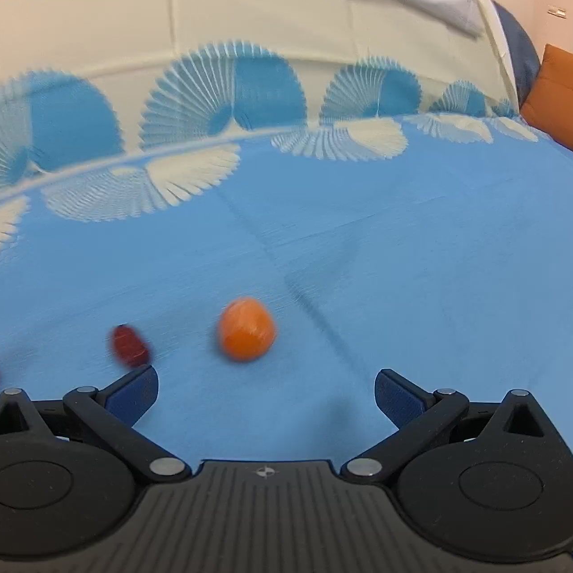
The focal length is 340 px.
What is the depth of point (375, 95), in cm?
54.4
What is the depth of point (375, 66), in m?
0.51
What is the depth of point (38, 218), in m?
0.34
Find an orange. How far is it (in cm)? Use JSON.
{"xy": [246, 327], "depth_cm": 19.0}
